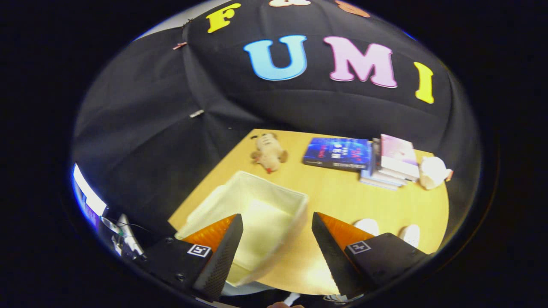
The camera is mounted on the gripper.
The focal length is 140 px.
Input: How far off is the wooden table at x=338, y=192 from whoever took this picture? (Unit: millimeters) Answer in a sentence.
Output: The camera's distance to the wooden table at x=338, y=192 comes out to 429 mm.
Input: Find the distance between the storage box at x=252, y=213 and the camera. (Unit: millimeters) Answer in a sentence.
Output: The storage box at x=252, y=213 has a depth from the camera of 408 mm.
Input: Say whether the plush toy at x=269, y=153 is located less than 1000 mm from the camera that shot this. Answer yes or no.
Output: yes
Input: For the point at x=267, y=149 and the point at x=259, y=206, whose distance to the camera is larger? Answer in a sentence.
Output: Looking at the point at x=267, y=149 and the point at x=259, y=206, the one further back is the point at x=267, y=149.
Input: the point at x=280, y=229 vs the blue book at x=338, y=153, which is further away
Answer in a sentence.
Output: Of the point at x=280, y=229 and the blue book at x=338, y=153, the more distant from the viewpoint is the blue book at x=338, y=153.
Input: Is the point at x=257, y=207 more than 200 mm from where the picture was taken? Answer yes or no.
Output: yes
